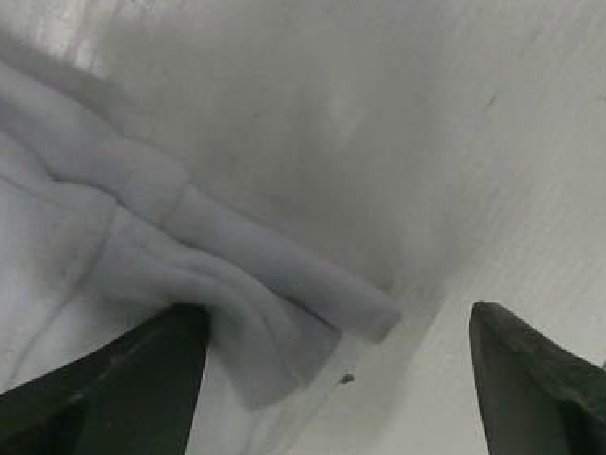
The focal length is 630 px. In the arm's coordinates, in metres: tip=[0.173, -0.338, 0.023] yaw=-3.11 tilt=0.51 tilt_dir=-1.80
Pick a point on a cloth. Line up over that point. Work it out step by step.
Cloth: at (13, 234)
Where the gripper would land: (333, 299)
Offset right in the image: about -0.068 m
Offset up in the image: about 0.024 m
Image right, in the arm's axes = (cos(yaw), sin(yaw)) = (cos(-3.11), sin(-3.11)) = (-1.000, -0.032)
Image up, in the arm's axes = (-sin(yaw), cos(yaw)) = (0.032, -1.000)
Move = offset right * image right + offset up * image up = -0.068 * (-1.000, -0.032) + 0.024 * (0.032, -1.000) = (0.069, -0.022) m
Goal = tip + move = (0.173, -0.338) + (0.069, -0.022) = (0.242, -0.360) m
Distance to move = sqrt(0.069^2 + (-0.022)^2) = 0.072 m
Lined up before moving (within 0.02 m)? 0.072 >= 0.02, so no
